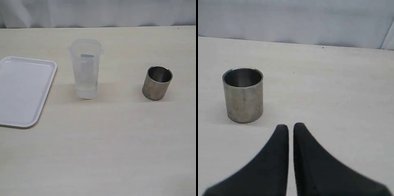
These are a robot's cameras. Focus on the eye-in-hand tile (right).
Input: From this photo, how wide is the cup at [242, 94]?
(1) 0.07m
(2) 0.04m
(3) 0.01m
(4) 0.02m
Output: 1
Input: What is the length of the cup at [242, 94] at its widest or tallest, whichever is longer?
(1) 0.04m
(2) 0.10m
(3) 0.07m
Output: 2
